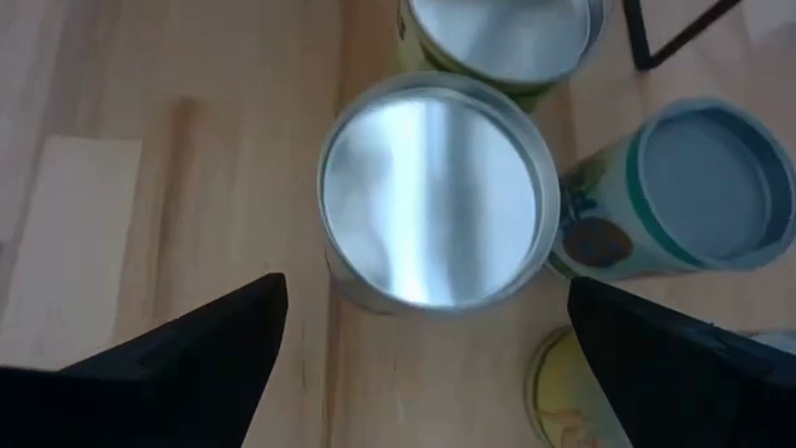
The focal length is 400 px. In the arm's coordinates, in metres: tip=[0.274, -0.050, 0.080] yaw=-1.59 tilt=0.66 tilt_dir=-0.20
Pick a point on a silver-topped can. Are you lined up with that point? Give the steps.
Silver-topped can: at (510, 42)
Where the gripper would land if lowered vertically: (438, 298)
Error right in the picture ≈ 0.023 m
Error up in the picture ≈ 0.076 m
Picture right, in the arm's axes = (cos(yaw), sin(yaw)) = (cos(-1.59), sin(-1.59)) = (-0.019, -1.000)
Picture up, in the arm's axes = (-sin(yaw), cos(yaw)) = (1.000, -0.019)
Move = error right × picture right + error up × picture up = 0.023 × (-0.019, -1.000) + 0.076 × (1.000, -0.019) = (0.076, -0.024) m
Goal = tip + move = (0.274, -0.050) + (0.076, -0.024) = (0.350, -0.074) m
Distance to move = √(0.076² + (-0.024)²) = 0.080 m
Lined up (within 0.02 m)? 0.080 ≥ 0.02, so no
